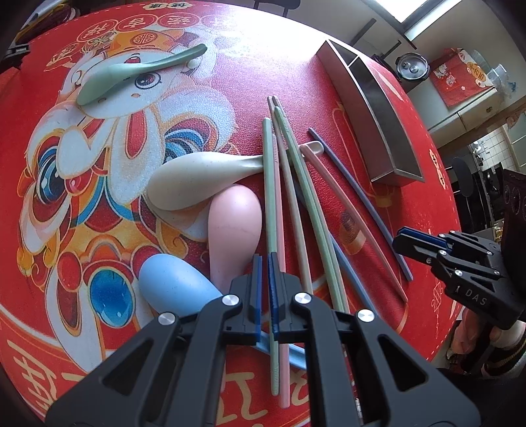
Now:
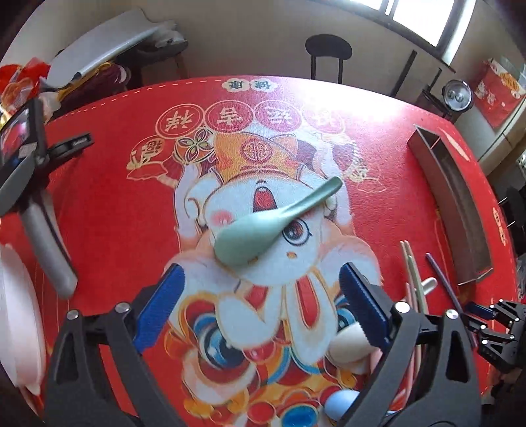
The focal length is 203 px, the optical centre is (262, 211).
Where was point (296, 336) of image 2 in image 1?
[114, 165]
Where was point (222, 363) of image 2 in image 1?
[48, 196]
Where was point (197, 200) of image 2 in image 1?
[82, 71]
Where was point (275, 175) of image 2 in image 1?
[150, 50]
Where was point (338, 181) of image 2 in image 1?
[203, 47]
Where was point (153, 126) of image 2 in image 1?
[76, 37]
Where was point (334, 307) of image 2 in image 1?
[163, 140]
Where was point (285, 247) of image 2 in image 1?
[132, 90]
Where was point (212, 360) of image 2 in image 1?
[42, 193]
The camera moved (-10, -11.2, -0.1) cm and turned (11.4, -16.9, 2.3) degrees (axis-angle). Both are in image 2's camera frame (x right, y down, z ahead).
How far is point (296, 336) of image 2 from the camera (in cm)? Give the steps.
In image 1: (114, 165)
Lens distortion: too large to triangulate
Estimated depth ≈ 15.0 cm
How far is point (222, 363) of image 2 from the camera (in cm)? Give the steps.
In image 1: (48, 196)
Lens distortion: too large to triangulate
Estimated depth ≈ 13.3 cm
